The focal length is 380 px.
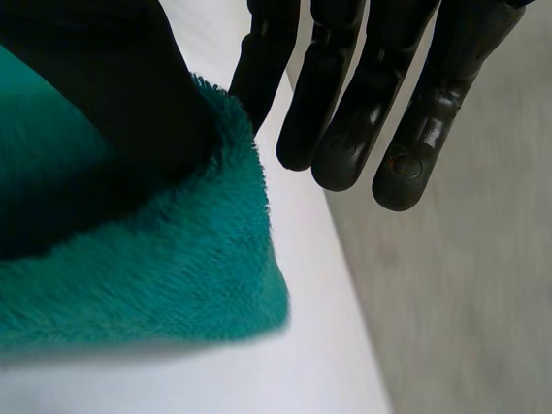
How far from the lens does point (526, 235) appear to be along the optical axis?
51.9cm

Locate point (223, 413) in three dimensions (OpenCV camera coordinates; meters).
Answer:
(-0.037, 0.146, 0.272)

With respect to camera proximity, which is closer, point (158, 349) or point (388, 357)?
point (158, 349)

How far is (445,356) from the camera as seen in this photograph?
55.5cm

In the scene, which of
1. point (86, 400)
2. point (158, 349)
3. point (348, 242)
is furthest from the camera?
point (348, 242)

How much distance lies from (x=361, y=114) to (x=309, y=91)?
2.2cm

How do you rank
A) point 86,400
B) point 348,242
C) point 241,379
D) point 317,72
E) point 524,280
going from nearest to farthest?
point 317,72
point 86,400
point 241,379
point 524,280
point 348,242

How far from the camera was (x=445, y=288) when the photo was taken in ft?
1.84

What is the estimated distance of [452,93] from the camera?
0.12 metres

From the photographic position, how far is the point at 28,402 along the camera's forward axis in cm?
17.1

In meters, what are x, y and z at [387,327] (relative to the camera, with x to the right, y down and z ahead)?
(0.174, 0.188, 0.597)

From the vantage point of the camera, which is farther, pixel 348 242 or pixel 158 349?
pixel 348 242

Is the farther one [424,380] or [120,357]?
[424,380]

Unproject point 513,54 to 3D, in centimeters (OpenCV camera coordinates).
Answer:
(34.6, -22.2, 54.2)

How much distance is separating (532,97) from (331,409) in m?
0.49

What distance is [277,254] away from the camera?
424 millimetres

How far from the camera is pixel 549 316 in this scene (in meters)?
0.50

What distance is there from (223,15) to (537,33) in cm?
44.6

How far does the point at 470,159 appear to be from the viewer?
559mm

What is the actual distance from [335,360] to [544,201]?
0.36 metres

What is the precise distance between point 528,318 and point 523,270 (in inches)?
2.56

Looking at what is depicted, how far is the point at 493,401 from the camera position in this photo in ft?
1.72

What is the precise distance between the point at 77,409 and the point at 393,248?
1.647 feet
